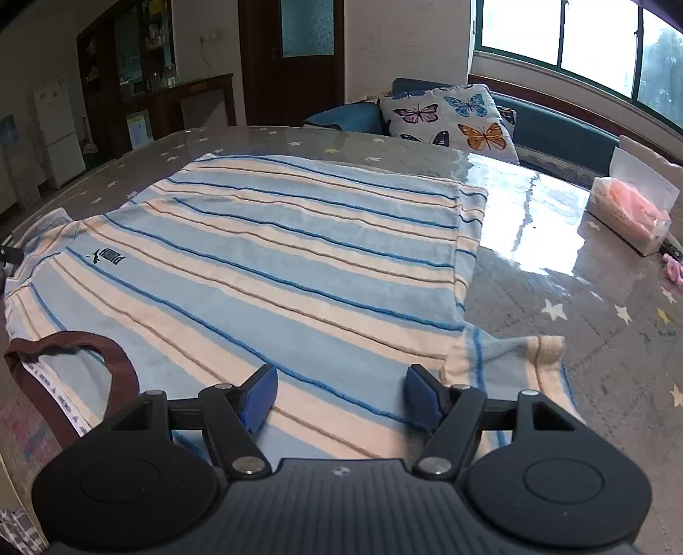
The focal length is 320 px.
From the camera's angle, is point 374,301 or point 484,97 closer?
point 374,301

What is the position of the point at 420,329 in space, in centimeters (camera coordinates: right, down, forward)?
(4.8, 2.0, 18.7)

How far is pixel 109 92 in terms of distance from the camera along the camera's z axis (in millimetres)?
2587

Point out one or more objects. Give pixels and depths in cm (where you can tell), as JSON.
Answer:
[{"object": "tissue pack", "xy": [628, 209]}, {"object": "grey star-patterned table", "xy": [598, 320], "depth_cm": 19.6}, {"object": "brown collar", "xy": [73, 372], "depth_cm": 15.7}, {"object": "butterfly pillow", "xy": [453, 115], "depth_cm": 125.6}]

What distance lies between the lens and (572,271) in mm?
243

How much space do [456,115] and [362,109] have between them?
0.452 meters

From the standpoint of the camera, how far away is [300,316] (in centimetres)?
20.0

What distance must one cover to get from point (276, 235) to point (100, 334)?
0.171 meters

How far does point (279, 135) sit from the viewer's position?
1.810 feet

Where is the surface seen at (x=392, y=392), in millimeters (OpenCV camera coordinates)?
(27, 50, 156)

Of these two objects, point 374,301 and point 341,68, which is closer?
point 374,301

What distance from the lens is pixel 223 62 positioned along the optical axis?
191.6cm

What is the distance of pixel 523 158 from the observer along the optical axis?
140.7 cm

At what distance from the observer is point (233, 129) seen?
2.046ft

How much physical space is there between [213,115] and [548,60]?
278.1 cm

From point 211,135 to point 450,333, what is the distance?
677mm

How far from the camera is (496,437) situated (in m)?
0.124

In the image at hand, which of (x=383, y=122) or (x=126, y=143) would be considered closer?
(x=383, y=122)
